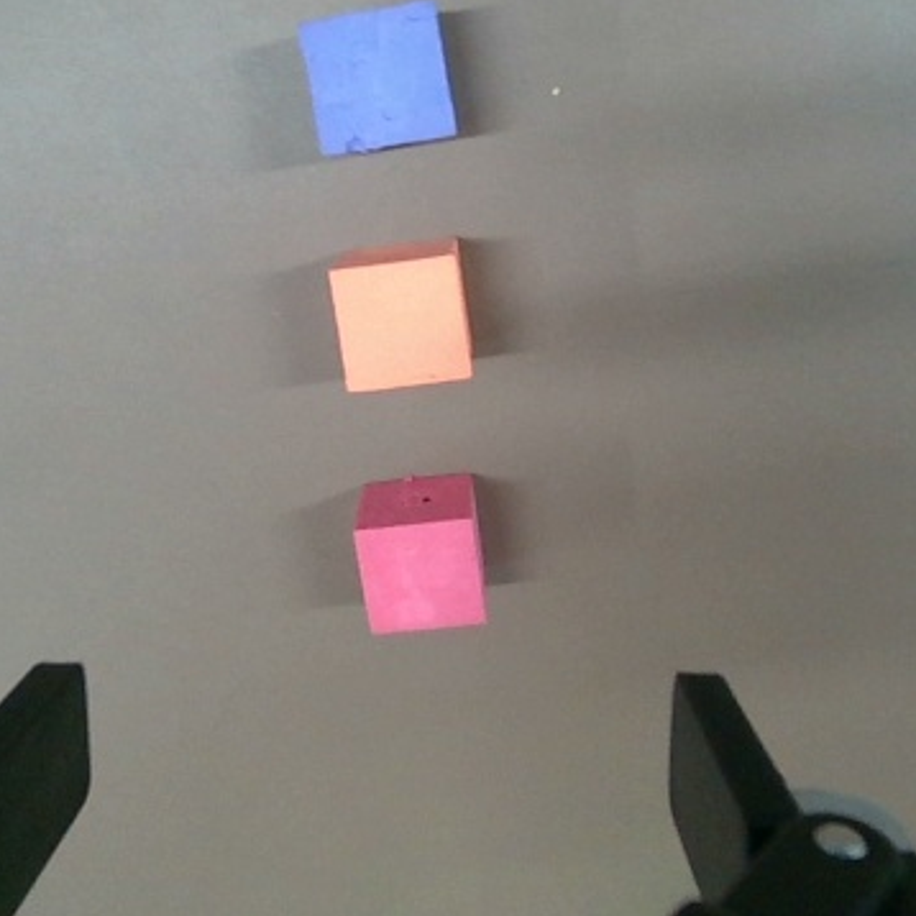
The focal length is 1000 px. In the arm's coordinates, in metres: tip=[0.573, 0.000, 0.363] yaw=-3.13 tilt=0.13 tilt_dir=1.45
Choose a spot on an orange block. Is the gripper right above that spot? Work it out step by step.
Orange block: at (402, 321)
Where the gripper would land: (431, 346)
Error right in the picture ≈ -0.013 m
Error up in the picture ≈ 0.013 m
Picture right, in the arm's axes = (cos(yaw), sin(yaw)) = (cos(-3.13), sin(-3.13)) = (-1.000, -0.012)
Picture up, in the arm's axes = (-sin(yaw), cos(yaw)) = (0.012, -1.000)
Move = error right × picture right + error up × picture up = -0.013 × (-1.000, -0.012) + 0.013 × (0.012, -1.000) = (0.013, -0.013) m
New position = tip + move = (0.573, 0.000) + (0.013, -0.013) = (0.586, -0.013) m
Distance to move = √(0.013² + (-0.013)²) = 0.018 m
Lined up (within 0.02 m)? 0.018 < 0.02, so yes
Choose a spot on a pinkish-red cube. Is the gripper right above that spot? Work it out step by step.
Pinkish-red cube: at (418, 553)
Where the gripper would land: (431, 346)
Error right in the picture ≈ -0.009 m
Error up in the picture ≈ -0.108 m
Picture right, in the arm's axes = (cos(yaw), sin(yaw)) = (cos(-3.13), sin(-3.13)) = (-1.000, -0.012)
Picture up, in the arm's axes = (-sin(yaw), cos(yaw)) = (0.012, -1.000)
Move = error right × picture right + error up × picture up = -0.009 × (-1.000, -0.012) + (-0.108) × (0.012, -1.000) = (0.008, 0.108) m
New position = tip + move = (0.573, 0.000) + (0.008, 0.108) = (0.581, 0.108) m
Distance to move = √(0.008² + 0.108²) = 0.108 m
Lined up (within 0.02 m)? 0.108 ≥ 0.02, so no
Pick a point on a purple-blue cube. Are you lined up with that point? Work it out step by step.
Purple-blue cube: at (374, 78)
Where the gripper would land: (431, 346)
Error right in the picture ≈ -0.022 m
Error up in the picture ≈ 0.122 m
Picture right, in the arm's axes = (cos(yaw), sin(yaw)) = (cos(-3.13), sin(-3.13)) = (-1.000, -0.012)
Picture up, in the arm's axes = (-sin(yaw), cos(yaw)) = (0.012, -1.000)
Move = error right × picture right + error up × picture up = -0.022 × (-1.000, -0.012) + 0.122 × (0.012, -1.000) = (0.023, -0.122) m
New position = tip + move = (0.573, 0.000) + (0.023, -0.122) = (0.596, -0.122) m
Distance to move = √(0.023² + (-0.122)²) = 0.124 m
Lined up (within 0.02 m)? 0.124 ≥ 0.02, so no
